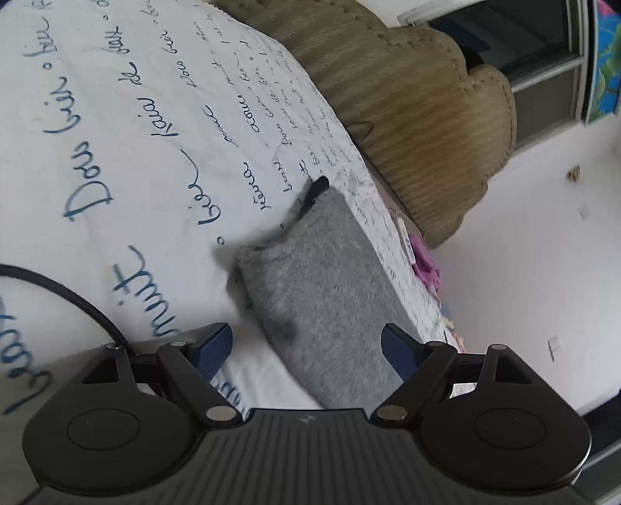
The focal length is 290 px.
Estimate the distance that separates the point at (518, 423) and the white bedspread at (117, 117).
Roughly 0.201 m
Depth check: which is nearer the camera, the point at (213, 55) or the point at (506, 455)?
The point at (506, 455)
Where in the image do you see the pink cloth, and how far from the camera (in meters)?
(425, 264), 1.027 m
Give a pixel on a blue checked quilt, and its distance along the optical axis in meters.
Not in this picture
